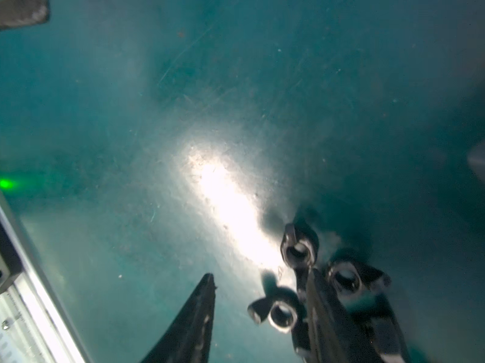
What translation of the gripper, in its own frame, lands the fingertips on the dark winged nut located at (277, 311)? I need it in mm. A rough figure will do. Just the number. Count right and up and forward as positive.

(+11, -37, +16)

